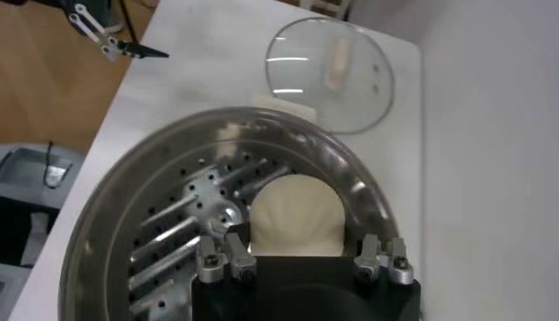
[request] Which one's nearer, the cream-white baozi or the point at <421, 33>?
[reply] The cream-white baozi.
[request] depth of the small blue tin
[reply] Can't see any small blue tin.
[request] whats closer to the camera the point at <479, 252> or the point at <440, 51>
[reply] The point at <479, 252>.
